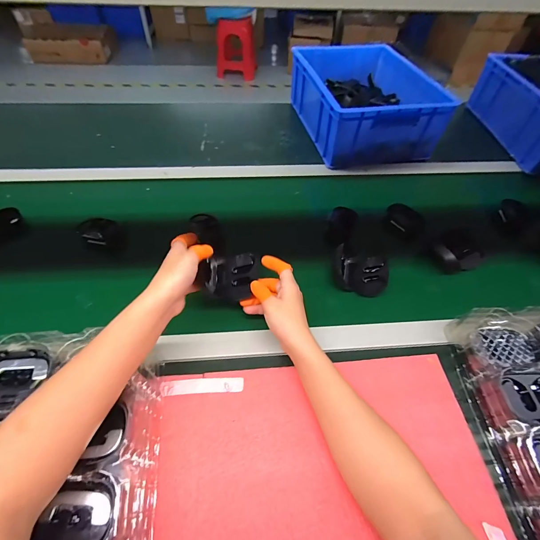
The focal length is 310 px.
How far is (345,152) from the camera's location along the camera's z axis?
0.730 m

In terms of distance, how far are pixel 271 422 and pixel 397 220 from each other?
1.568 ft

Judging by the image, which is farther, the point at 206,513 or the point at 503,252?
the point at 503,252

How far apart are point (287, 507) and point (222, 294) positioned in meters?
0.287

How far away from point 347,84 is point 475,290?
699 mm

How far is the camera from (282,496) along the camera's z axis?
0.362 m

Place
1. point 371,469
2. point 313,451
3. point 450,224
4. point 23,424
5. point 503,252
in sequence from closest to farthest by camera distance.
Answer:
1. point 23,424
2. point 371,469
3. point 313,451
4. point 450,224
5. point 503,252

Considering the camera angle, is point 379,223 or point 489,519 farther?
point 379,223

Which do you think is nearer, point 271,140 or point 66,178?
point 66,178

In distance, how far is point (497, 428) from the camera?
39.9 centimetres

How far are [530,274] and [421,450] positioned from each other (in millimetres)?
522

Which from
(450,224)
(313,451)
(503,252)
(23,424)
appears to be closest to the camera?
(23,424)

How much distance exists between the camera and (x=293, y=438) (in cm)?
39.7

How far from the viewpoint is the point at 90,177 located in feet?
2.282

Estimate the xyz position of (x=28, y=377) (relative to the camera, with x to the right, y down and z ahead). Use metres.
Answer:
(-0.288, 0.128, 0.364)

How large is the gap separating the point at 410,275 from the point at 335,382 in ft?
1.339

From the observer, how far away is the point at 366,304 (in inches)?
29.50

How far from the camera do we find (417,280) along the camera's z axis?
0.680 metres

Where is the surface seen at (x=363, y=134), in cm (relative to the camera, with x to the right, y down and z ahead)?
(21.4, -31.1, 70.3)

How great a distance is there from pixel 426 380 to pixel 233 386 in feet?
0.905

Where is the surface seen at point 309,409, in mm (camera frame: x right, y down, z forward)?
(53, 189, 415)

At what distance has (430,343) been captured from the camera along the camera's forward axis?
20.15 inches

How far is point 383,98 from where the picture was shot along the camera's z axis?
0.886 m
